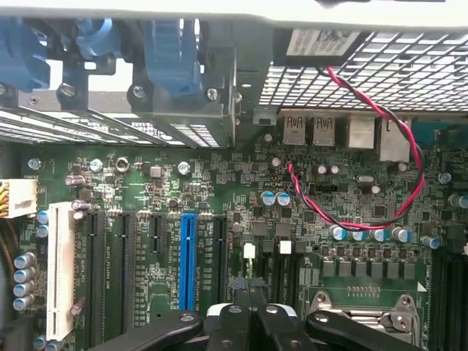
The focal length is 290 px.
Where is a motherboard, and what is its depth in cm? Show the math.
Pixel: (168, 224)
Opposite edges: (20, 244), (439, 240)
Span in the image = √((439 − 20)² + (244 − 240)²) = 419 px
Physical span ≈ 27.3 cm
Distance from the camera = focal length × physical span ÷ span in the image = 290 × 27.3 ÷ 419 = 18.9 cm
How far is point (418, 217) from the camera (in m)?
0.19
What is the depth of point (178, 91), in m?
0.08
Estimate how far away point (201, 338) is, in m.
0.09
